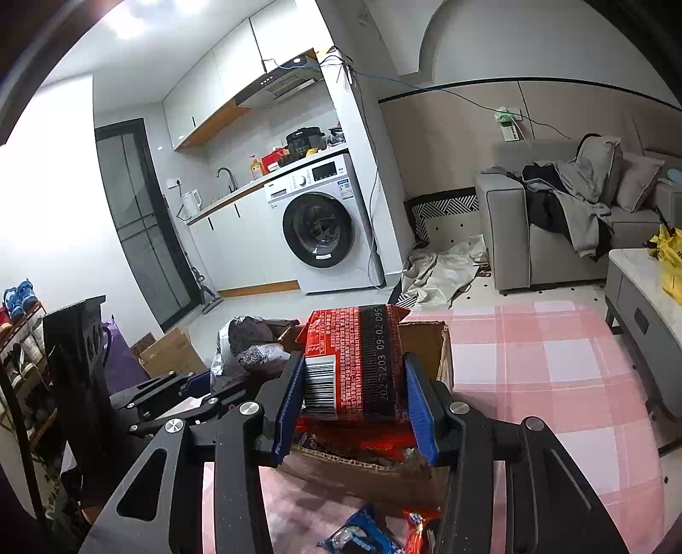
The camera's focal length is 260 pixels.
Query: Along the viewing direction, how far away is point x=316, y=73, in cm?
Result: Approximately 158 centimeters
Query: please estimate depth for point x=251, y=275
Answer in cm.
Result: Approximately 240 centimeters
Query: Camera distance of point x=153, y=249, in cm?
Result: Approximately 205 centimeters
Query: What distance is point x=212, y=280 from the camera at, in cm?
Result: Approximately 270 centimeters
